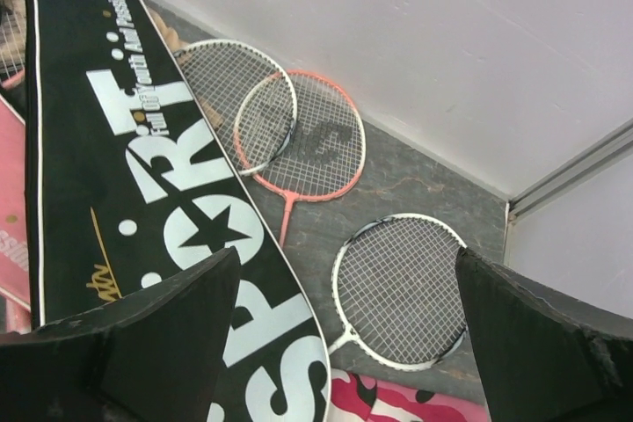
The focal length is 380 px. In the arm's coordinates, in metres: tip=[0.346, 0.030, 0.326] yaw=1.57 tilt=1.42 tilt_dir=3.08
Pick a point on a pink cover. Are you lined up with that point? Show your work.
Pink cover: pixel (4, 265)
Going straight down, the gripper lands at: (249, 359)
Gap right in the picture ≈ -0.225 m
Gap up in the picture ≈ 0.069 m
Picture right, in the arm's axes = (cos(yaw), sin(yaw)) = (cos(1.57), sin(1.57)) = (0.001, 1.000)
Picture up, in the arm's axes = (-sin(yaw), cos(yaw)) = (-1.000, 0.001)
Move = gap right × picture right + gap up × picture up = -0.225 × (0.001, 1.000) + 0.069 × (-1.000, 0.001) = (-0.069, -0.225) m
Target = tip + move = (0.346, 0.030) + (-0.069, -0.225) = (0.277, -0.195) m
Distance to move = √((-0.069)² + (-0.225)²) = 0.235 m
Lined up (within 0.02 m)? 0.235 ≥ 0.02, so no
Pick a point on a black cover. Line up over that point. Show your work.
Black cover: pixel (137, 186)
Going straight down, the gripper lands at: (249, 359)
Gap right in the picture ≈ -0.140 m
Gap up in the picture ≈ 0.166 m
Picture right, in the arm's axes = (cos(yaw), sin(yaw)) = (cos(1.57), sin(1.57)) = (0.001, 1.000)
Picture up, in the arm's axes = (-sin(yaw), cos(yaw)) = (-1.000, 0.001)
Move = gap right × picture right + gap up × picture up = -0.140 × (0.001, 1.000) + 0.166 × (-1.000, 0.001) = (-0.166, -0.140) m
Target = tip + move = (0.346, 0.030) + (-0.166, -0.140) = (0.180, -0.110) m
Distance to move = √((-0.166)² + (-0.140)²) = 0.217 m
Lined up before the move (within 0.02 m)? 0.217 ≥ 0.02, so no
